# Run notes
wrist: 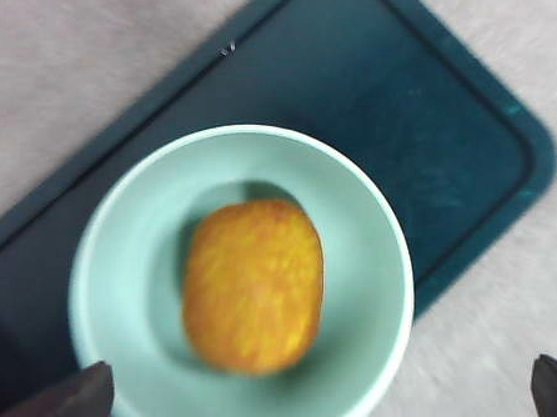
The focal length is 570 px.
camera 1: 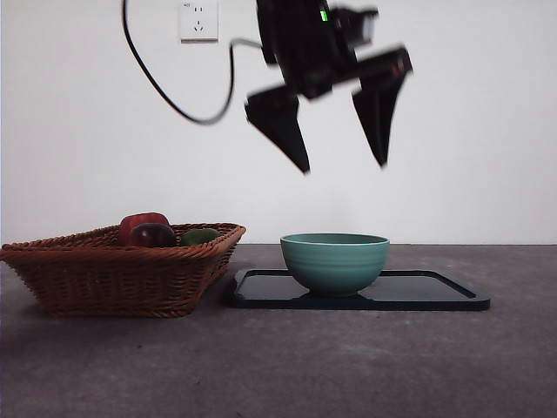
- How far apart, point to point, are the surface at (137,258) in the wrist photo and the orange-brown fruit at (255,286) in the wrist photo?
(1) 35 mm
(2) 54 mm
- 2
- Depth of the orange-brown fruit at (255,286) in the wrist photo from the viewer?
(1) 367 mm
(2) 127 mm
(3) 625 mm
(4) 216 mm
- 4
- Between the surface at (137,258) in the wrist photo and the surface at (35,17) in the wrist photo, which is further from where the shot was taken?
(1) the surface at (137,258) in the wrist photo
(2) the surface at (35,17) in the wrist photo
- 2
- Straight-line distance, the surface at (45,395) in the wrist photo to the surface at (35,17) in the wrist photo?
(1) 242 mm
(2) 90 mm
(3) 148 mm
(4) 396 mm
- 1
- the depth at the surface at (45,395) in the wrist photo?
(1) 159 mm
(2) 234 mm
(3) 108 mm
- 3
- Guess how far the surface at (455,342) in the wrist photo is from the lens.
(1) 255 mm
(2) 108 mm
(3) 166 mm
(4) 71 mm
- 1
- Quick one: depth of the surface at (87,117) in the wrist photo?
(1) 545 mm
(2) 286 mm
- 2
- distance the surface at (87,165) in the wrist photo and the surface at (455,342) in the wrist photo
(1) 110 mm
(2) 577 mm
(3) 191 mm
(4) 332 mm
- 3
